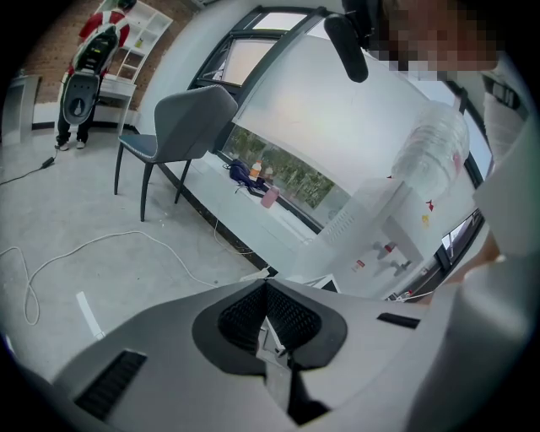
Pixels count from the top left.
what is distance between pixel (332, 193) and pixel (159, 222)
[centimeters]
128

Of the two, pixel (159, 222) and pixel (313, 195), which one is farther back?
pixel (313, 195)

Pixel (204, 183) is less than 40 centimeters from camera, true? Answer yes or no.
no

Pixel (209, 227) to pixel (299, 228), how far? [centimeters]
67

